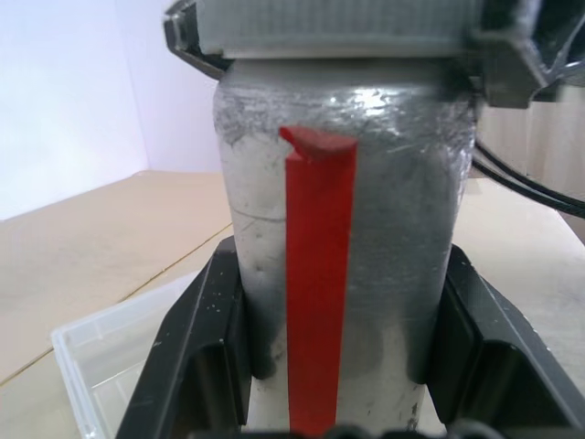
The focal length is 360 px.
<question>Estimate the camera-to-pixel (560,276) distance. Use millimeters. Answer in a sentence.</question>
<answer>I'd estimate 314 millimetres.</answer>
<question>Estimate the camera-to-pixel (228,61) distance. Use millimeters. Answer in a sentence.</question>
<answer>I'd estimate 66 millimetres.</answer>
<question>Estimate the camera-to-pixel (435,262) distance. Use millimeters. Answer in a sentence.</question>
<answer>I'd estimate 61 millimetres.</answer>
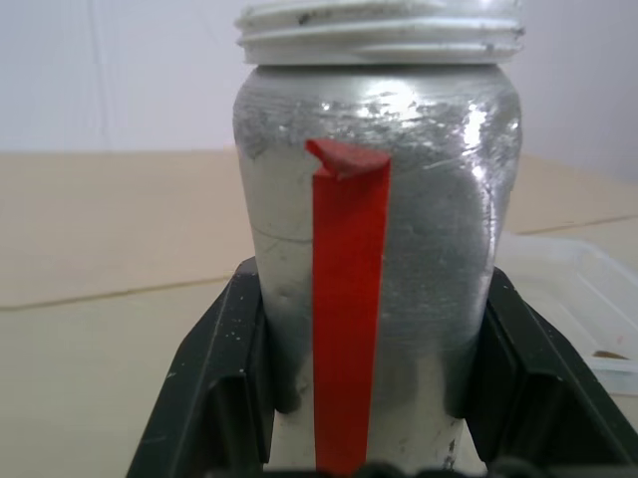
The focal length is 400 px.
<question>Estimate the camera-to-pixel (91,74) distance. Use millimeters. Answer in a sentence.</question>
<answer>I'd estimate 542 millimetres.</answer>
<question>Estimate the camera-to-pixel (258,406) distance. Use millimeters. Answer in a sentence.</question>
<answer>I'd estimate 62 millimetres.</answer>
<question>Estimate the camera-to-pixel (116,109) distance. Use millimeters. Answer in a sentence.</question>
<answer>I'd estimate 569 millimetres.</answer>
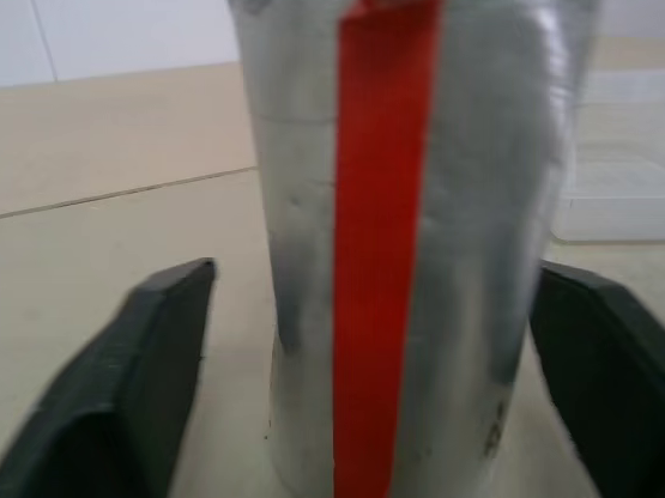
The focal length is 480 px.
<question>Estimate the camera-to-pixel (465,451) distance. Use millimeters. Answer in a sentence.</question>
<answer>I'd estimate 77 millimetres.</answer>
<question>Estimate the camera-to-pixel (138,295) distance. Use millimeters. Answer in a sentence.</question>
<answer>I'd estimate 74 millimetres.</answer>
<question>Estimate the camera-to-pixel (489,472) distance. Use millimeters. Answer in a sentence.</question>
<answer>I'd estimate 87 millimetres.</answer>
